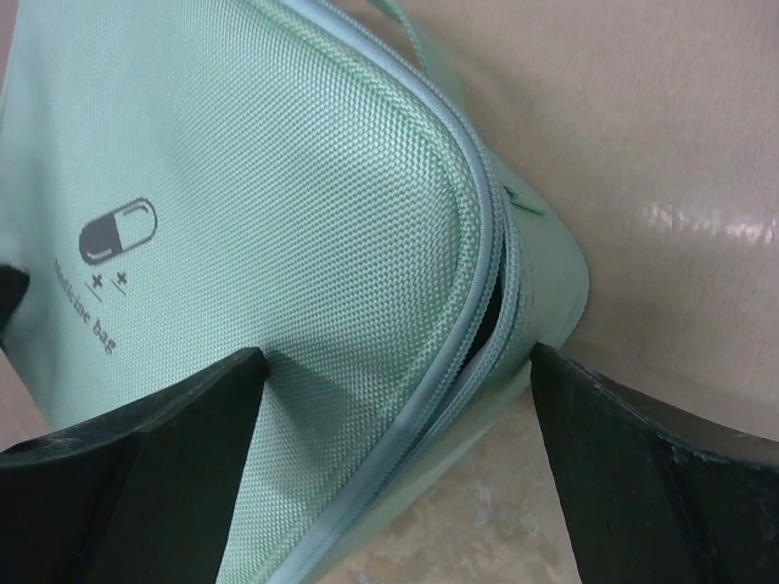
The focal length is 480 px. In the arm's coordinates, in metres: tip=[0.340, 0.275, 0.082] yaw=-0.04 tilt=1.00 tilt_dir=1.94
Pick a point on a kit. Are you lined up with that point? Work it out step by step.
Kit: pixel (280, 219)
Spot straight below the gripper: (394, 357)
Offset right in the image ≈ -0.022 m
Offset up in the image ≈ 0.041 m
Image right, in the arm's axes = (cos(yaw), sin(yaw)) = (cos(-0.04), sin(-0.04)) = (0.999, -0.040)
Image up, in the arm's axes = (-sin(yaw), cos(yaw)) = (0.040, 0.999)
Move = offset right * image right + offset up * image up = -0.022 * (0.999, -0.040) + 0.041 * (0.040, 0.999) = (-0.020, 0.042) m
Goal = tip + move = (0.340, 0.275) + (-0.020, 0.042) = (0.320, 0.317) m
Distance to move = sqrt((-0.020)^2 + 0.042^2) = 0.047 m
Lined up (within 0.02 m)? 0.047 >= 0.02, so no
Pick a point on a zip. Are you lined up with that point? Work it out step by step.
Zip: pixel (489, 245)
Spot straight below the gripper: (394, 357)
Offset right in the image ≈ 0.040 m
Offset up in the image ≈ 0.031 m
Image right, in the arm's axes = (cos(yaw), sin(yaw)) = (cos(-0.04), sin(-0.04)) = (0.999, -0.040)
Image up, in the arm's axes = (-sin(yaw), cos(yaw)) = (0.040, 0.999)
Move = offset right * image right + offset up * image up = 0.040 * (0.999, -0.040) + 0.031 * (0.040, 0.999) = (0.041, 0.029) m
Goal = tip + move = (0.340, 0.275) + (0.041, 0.029) = (0.381, 0.304) m
Distance to move = sqrt(0.041^2 + 0.029^2) = 0.050 m
Lined up (within 0.02 m)? 0.050 >= 0.02, so no
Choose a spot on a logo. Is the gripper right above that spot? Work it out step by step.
Logo: pixel (118, 229)
Spot straight below the gripper: (394, 357)
Offset right in the image ≈ -0.104 m
Offset up in the image ≈ 0.045 m
Image right, in the arm's axes = (cos(yaw), sin(yaw)) = (cos(-0.04), sin(-0.04)) = (0.999, -0.040)
Image up, in the arm's axes = (-sin(yaw), cos(yaw)) = (0.040, 0.999)
Move = offset right * image right + offset up * image up = -0.104 * (0.999, -0.040) + 0.045 * (0.040, 0.999) = (-0.102, 0.049) m
Goal = tip + move = (0.340, 0.275) + (-0.102, 0.049) = (0.238, 0.324) m
Distance to move = sqrt((-0.102)^2 + 0.049^2) = 0.113 m
Lined up (within 0.02 m)? 0.113 >= 0.02, so no
